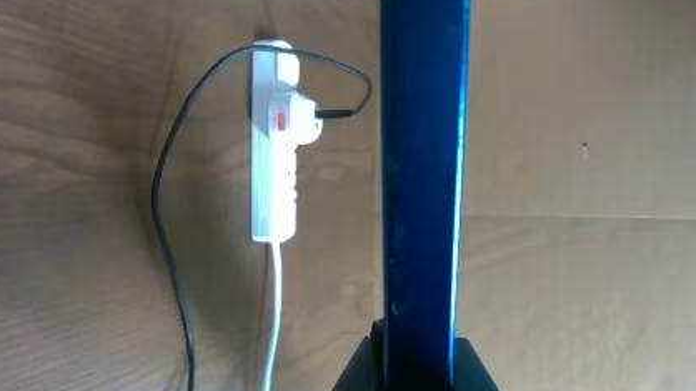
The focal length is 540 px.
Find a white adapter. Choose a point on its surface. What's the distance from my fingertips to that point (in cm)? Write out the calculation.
Where the fingertips would meet: at (416, 366), depth ~ 9.5 cm
White adapter: at (285, 123), depth ~ 52.8 cm
Ahead = object depth - fingertip depth = 52.8 - 9.5 = 43.3 cm
Right of the fingertips ~ -13.2 cm
Down from the fingertips ~ -8.4 cm
Total distance = sqrt(ahead**2 + right**2 + down**2) = sqrt(43.3**2 + (-13.2)**2 + (-8.4)**2) = 46.0 cm
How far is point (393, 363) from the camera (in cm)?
7.2
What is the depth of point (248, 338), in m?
0.554
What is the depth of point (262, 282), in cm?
58.0
